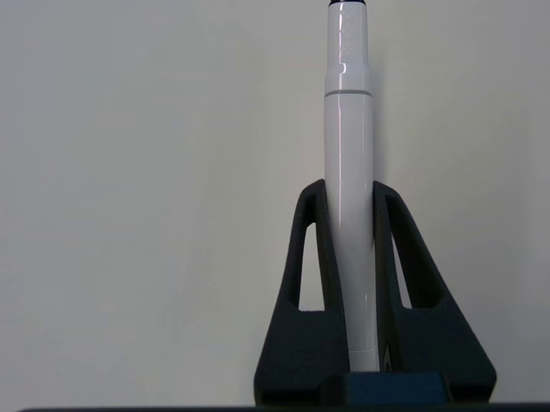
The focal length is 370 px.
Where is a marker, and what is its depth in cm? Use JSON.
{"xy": [348, 98], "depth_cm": 12.5}
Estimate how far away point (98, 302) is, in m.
0.18
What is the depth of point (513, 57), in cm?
16.2
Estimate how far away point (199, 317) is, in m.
0.17
